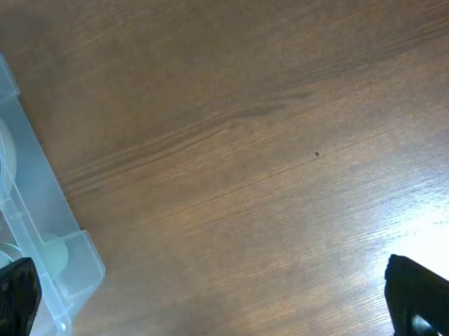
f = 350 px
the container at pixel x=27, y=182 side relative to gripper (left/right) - Left.
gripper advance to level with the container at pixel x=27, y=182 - 28.5 centimetres.
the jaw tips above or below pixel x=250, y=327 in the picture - Above.
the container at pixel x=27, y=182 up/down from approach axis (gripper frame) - Down 13.3 centimetres.
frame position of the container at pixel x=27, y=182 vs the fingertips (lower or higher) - Higher.
